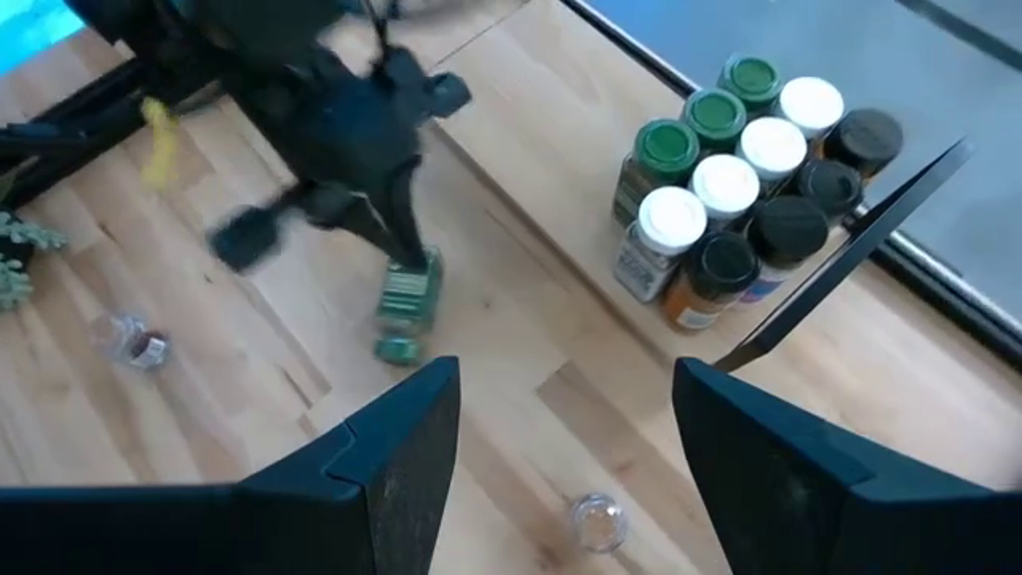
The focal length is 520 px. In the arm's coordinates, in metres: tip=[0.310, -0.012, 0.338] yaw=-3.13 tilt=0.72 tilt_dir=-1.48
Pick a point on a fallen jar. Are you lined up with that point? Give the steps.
Fallen jar: at (406, 304)
Spot straight below the gripper: (562, 457)
Error right in the image: about -0.135 m
Error up in the image: about 0.126 m
Image right, in the arm's axes = (cos(yaw), sin(yaw)) = (cos(-3.13), sin(-3.13)) = (-1.000, -0.012)
Image up, in the arm's axes = (-sin(yaw), cos(yaw)) = (0.012, -1.000)
Move = error right * image right + error up * image up = -0.135 * (-1.000, -0.012) + 0.126 * (0.012, -1.000) = (0.137, -0.124) m
Target = tip + move = (0.310, -0.012) + (0.137, -0.124) = (0.447, -0.136) m
Length of the move = sqrt(0.137^2 + (-0.124)^2) = 0.185 m
Lined up (within 0.02 m)? 0.185 >= 0.02, so no
